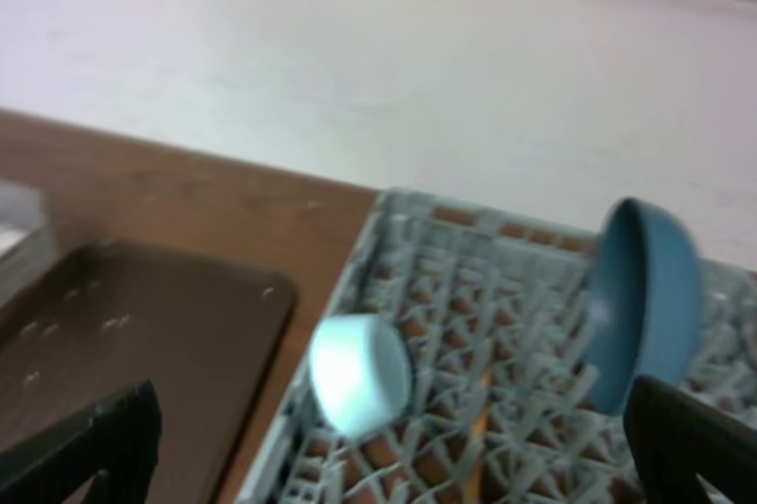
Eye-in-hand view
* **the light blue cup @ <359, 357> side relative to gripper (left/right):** left
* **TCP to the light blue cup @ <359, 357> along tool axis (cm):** 24
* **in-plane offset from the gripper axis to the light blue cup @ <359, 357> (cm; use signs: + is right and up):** [-3, -17]
